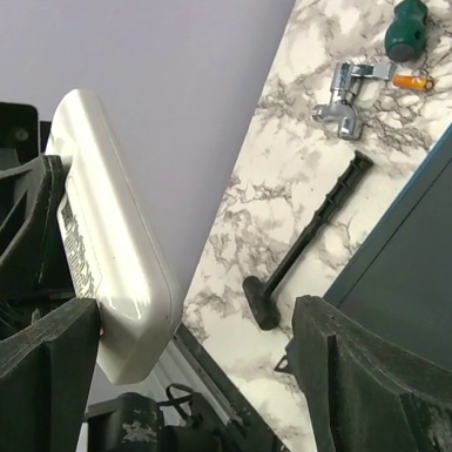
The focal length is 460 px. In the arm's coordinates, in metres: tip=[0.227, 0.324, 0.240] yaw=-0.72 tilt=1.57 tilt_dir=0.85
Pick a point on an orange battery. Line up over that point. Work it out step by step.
Orange battery: at (405, 81)
Going straight down, the gripper lands at: (195, 308)
Gap right in the image ≈ 0.013 m
Gap up in the image ≈ 0.296 m
Image right, in the arm's axes = (cos(yaw), sin(yaw)) = (cos(-0.72), sin(-0.72)) = (0.752, -0.659)
Image up, in the arm's axes = (-sin(yaw), cos(yaw)) = (0.659, 0.752)
Move = gap right · image right + gap up · image up = 0.013 · (0.752, -0.659) + 0.296 · (0.659, 0.752) = (0.205, 0.214) m
Goal = tip + move = (0.227, 0.324) + (0.205, 0.214) = (0.432, 0.538) m
Length of the move = √(0.205² + 0.214²) = 0.296 m
Lined up before the move (within 0.02 m)? 0.296 ≥ 0.02, so no
